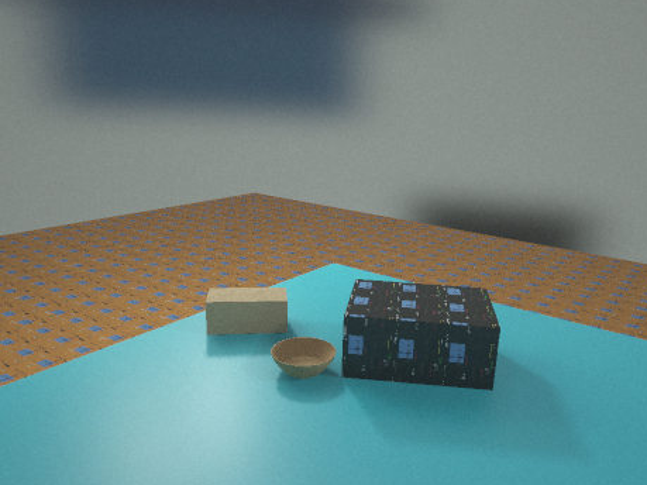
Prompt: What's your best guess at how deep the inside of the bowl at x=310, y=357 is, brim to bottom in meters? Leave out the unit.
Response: 0.030

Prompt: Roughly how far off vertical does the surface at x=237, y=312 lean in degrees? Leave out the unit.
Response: 0

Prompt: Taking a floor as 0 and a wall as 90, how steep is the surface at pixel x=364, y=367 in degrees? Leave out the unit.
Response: 90

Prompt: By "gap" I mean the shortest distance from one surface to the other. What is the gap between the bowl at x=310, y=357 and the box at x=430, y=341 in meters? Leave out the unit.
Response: 0.013

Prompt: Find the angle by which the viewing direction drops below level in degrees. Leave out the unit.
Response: 15

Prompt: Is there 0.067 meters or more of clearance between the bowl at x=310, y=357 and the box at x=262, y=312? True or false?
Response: True.

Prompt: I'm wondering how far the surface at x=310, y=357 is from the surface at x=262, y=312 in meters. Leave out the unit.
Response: 0.158

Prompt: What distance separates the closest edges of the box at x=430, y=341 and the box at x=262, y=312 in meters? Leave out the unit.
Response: 0.132

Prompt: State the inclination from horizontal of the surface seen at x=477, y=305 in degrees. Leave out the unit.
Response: 0

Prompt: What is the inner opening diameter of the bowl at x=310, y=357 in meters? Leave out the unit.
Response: 0.111

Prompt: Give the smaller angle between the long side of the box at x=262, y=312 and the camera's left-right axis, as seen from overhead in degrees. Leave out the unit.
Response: 5

